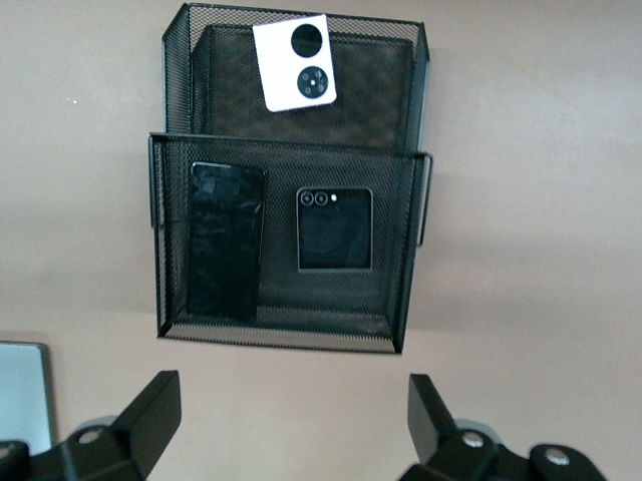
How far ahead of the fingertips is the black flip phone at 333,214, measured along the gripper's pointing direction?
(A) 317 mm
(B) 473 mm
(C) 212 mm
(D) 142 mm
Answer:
C
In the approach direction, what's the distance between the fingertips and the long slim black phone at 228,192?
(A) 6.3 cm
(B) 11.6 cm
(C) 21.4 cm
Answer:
C
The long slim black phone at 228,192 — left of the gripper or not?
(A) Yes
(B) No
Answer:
A
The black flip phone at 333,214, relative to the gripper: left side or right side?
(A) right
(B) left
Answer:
A
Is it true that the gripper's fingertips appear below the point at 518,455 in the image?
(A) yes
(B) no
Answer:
B
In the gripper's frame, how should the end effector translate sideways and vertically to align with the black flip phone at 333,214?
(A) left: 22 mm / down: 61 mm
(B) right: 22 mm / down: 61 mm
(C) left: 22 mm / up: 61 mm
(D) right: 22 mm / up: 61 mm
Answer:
D
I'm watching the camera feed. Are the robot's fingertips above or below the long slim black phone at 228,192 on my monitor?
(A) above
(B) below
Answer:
B
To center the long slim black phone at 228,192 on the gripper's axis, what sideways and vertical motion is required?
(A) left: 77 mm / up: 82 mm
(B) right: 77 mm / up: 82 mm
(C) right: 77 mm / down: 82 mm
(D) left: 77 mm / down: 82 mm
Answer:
A
